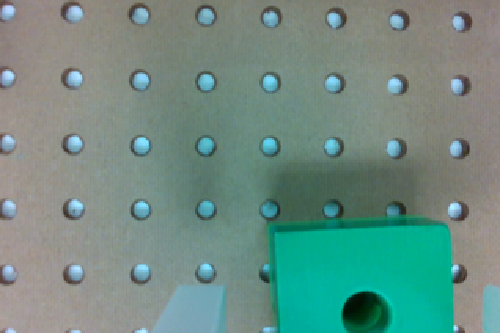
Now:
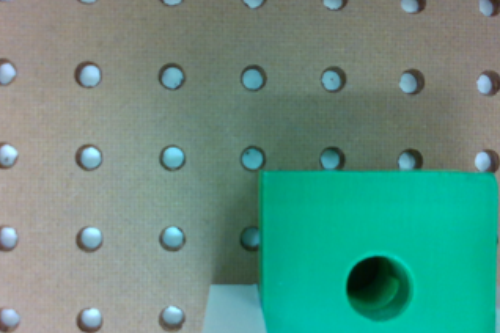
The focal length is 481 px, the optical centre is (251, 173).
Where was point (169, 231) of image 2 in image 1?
[202, 267]
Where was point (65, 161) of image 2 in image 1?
[122, 213]
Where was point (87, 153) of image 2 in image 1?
[138, 205]
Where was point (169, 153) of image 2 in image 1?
[203, 205]
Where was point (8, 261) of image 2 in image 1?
[76, 292]
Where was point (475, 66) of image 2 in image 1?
[448, 136]
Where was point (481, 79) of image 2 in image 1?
[454, 144]
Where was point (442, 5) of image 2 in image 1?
[421, 87]
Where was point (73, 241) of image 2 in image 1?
[127, 275]
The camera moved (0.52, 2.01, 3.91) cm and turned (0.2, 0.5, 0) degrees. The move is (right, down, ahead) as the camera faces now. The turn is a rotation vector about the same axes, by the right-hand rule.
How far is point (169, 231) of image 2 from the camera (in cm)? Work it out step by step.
Same point in image 1: (202, 267)
Lens distortion: small
Corrected for the turn = (202, 267) rotated by (-0.2, -0.5, 0) degrees = (198, 269)
Parallax in y = 269 - 231 = 38 px
Pixels from centre = 269 - 173 = 96 px
Depth = (focal length * move down - pixels from centre * move ahead) / parallax = (481 * 2.01 - 96 * 3.91) / 38 = (966.81 - 375.36) / 38 = 591.45 / 38 = 15.6 cm
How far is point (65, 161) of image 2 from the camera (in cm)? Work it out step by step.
Same point in image 1: (122, 213)
Lens distortion: small
Corrected for the turn = (122, 213) rotated by (-0.2, -0.5, 0) degrees = (117, 215)
Parallax in y = 215 - 161 = 54 px
Pixels from centre = 215 - 173 = 42 px
Depth = (focal length * move down - pixels from centre * move ahead) / parallax = (481 * 2.01 - 42 * 3.91) / 54 = (966.81 - 164.22) / 54 = 802.59 / 54 = 14.9 cm
